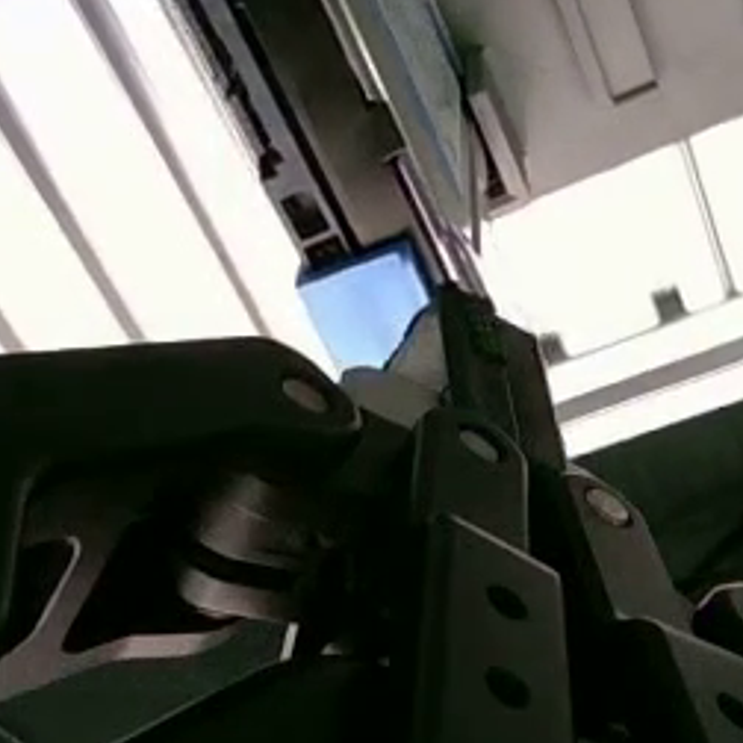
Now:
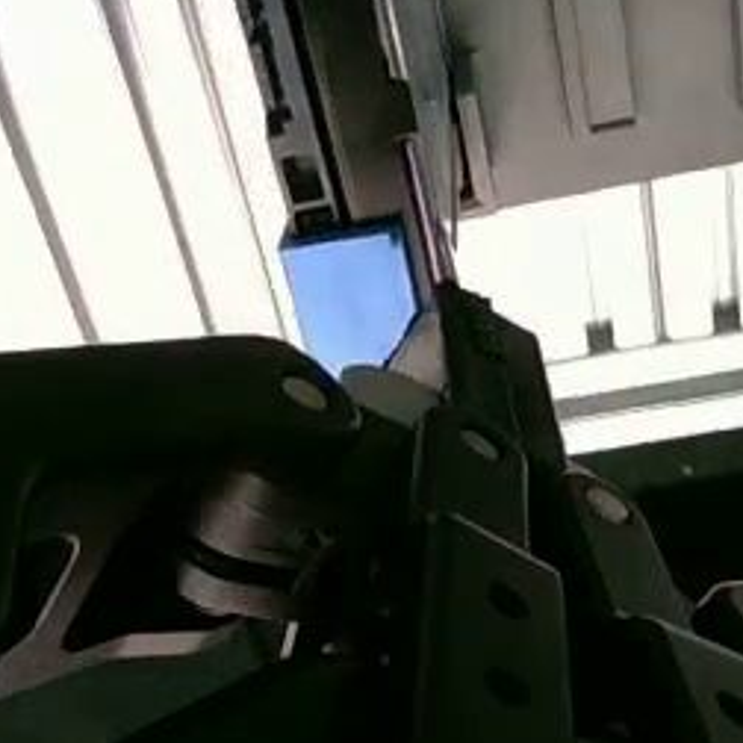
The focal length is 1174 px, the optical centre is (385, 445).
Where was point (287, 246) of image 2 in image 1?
[302, 280]
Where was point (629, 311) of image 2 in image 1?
[693, 272]
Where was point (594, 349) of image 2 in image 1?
[664, 317]
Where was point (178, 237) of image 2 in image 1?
[235, 285]
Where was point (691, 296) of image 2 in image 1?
out of view
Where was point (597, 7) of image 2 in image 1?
out of view
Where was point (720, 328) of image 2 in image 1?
out of view
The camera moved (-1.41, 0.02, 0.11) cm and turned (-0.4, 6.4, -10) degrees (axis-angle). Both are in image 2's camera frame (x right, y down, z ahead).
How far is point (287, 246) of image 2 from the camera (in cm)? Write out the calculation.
In image 1: (302, 280)
Lens distortion: small
Without the rotation = (302, 280) rotated by (0.4, -6.4, 10) degrees = (200, 246)
Parallax in x = 200 - 287 = -87 px
Pixels from centre = 200 - 385 = -185 px
Depth = (focal length * move right - pixels from centre * move ahead) / parallax = (1174 * (-1.41) - (-185) * 0.11) / (-87) = (-1655.34 - (-20.35)) / (-87) = -1634.99 / (-87) = 18.8 cm
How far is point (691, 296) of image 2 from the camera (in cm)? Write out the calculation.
In image 1: out of view, so can't triangulate
Estimated depth ~ 36.5 cm
